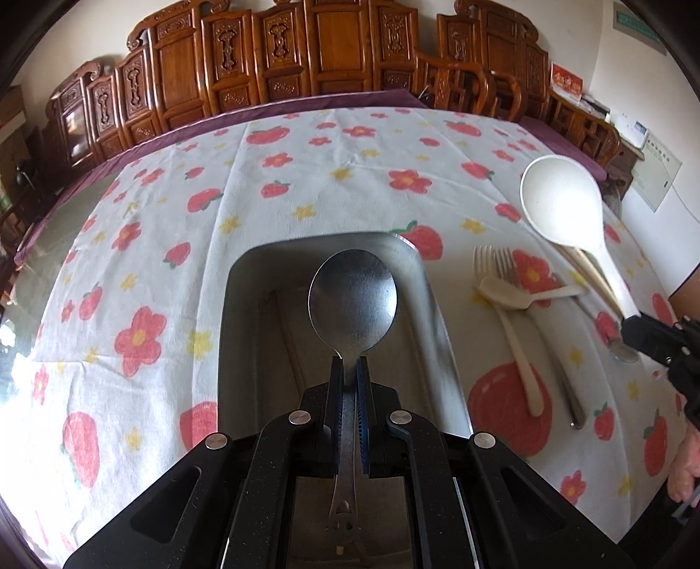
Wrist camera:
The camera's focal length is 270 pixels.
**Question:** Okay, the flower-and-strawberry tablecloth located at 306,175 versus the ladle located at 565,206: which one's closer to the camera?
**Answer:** The ladle

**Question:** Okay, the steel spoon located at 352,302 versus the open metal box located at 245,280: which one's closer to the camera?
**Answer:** The steel spoon

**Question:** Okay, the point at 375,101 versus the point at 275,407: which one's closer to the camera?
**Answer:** The point at 275,407

